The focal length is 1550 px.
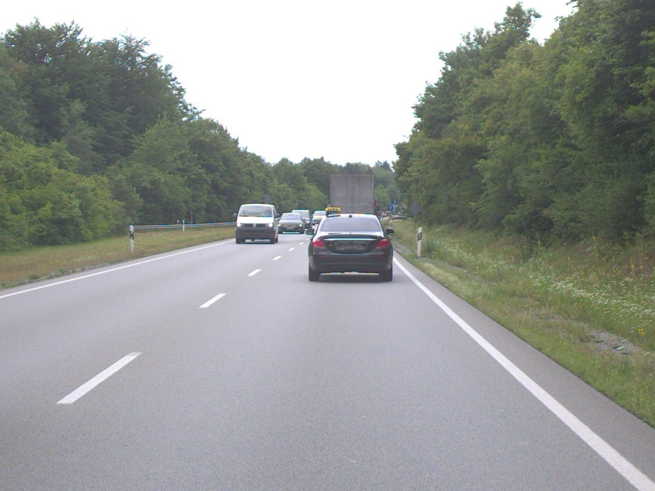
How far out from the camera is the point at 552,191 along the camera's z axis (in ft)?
157

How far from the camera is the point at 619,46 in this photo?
35706 mm

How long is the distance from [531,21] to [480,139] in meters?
12.9

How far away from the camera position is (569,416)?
1154cm

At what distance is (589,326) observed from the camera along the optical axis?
65.0 ft

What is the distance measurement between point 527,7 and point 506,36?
1.81 metres

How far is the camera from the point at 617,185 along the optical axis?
37544 mm

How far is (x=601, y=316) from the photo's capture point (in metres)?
23.1

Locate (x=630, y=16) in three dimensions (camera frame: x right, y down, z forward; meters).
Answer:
(6.99, -5.25, 35.45)

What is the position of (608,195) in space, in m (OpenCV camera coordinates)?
(6.87, -1.22, 37.68)

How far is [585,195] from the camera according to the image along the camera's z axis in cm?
4194

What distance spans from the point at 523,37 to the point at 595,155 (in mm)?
36468

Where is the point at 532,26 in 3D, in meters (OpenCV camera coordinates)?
(10.48, -11.10, 78.75)

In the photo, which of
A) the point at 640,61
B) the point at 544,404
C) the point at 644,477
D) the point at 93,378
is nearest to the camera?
the point at 644,477

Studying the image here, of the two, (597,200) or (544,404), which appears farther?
(597,200)

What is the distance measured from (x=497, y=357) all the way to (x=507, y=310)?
736 cm

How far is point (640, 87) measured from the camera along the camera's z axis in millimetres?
36194

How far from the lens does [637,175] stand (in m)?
37.7

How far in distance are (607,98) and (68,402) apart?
86.2ft

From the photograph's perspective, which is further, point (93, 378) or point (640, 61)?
point (640, 61)

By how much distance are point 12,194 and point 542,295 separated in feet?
165

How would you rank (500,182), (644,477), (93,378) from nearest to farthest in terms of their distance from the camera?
(644,477) → (93,378) → (500,182)

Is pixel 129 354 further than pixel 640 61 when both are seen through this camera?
No
